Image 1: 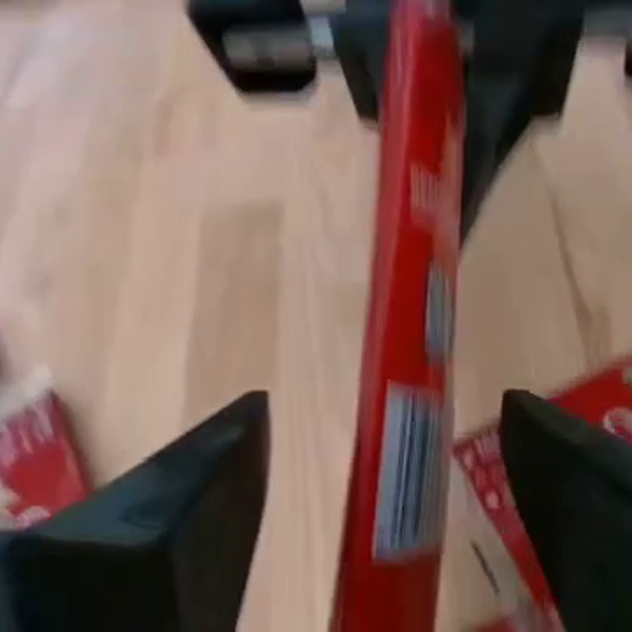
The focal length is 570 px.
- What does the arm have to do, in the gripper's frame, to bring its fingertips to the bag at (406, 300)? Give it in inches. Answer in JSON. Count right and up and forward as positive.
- {"right_in": 0.1, "up_in": 1.0, "forward_in": -0.2}
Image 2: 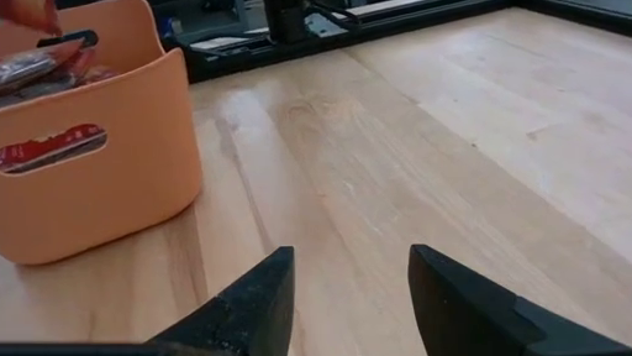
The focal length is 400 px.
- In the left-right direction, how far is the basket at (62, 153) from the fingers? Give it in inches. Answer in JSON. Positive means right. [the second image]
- {"right_in": -6.3}
